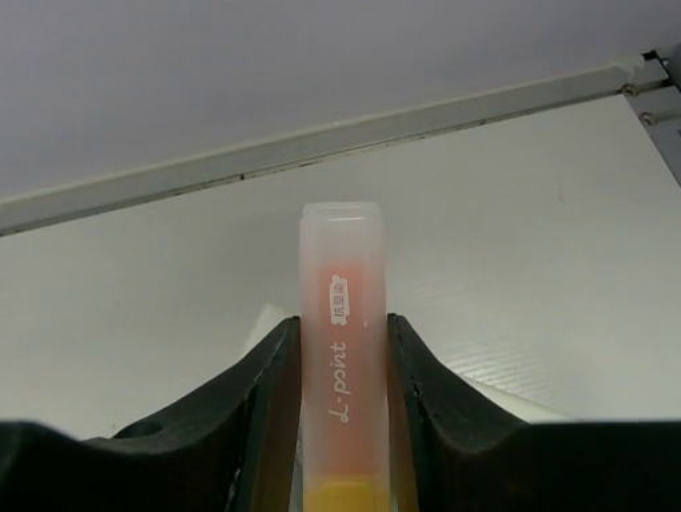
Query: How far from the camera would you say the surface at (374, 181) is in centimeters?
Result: Approx. 35.7 cm.
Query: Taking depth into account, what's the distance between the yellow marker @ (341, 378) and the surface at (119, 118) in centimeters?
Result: Approx. 28.6 cm.
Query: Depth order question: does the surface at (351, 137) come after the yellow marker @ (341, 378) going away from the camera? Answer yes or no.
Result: Yes.
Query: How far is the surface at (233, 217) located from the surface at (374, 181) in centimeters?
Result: Approx. 9.8 cm.
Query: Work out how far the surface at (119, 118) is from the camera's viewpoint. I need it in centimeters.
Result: Approx. 35.1 cm.
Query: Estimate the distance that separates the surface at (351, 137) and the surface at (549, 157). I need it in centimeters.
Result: Approx. 13.8 cm.
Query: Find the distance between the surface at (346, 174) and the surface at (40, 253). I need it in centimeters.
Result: Approx. 20.9 cm.
